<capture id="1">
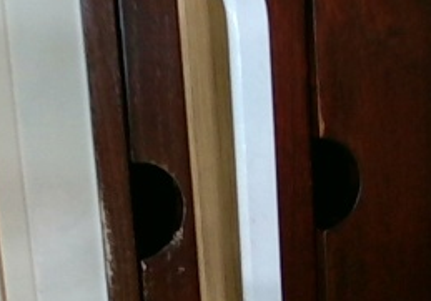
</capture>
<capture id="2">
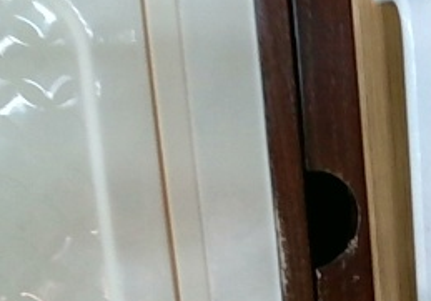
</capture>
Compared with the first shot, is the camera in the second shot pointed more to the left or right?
left
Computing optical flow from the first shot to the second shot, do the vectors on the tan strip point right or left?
right
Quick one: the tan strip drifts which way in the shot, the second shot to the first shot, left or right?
left
